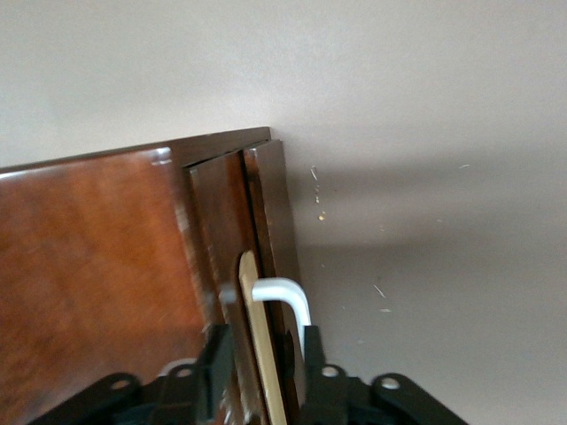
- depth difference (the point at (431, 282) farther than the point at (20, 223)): 202mm
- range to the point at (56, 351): 166mm
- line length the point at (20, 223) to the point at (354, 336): 328mm
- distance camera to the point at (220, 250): 165mm
